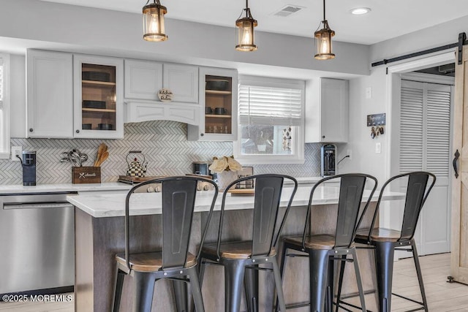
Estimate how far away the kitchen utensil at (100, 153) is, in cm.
468.4
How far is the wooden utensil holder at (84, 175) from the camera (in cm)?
449.2
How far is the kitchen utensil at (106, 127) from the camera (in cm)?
441.0
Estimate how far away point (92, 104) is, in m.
4.352
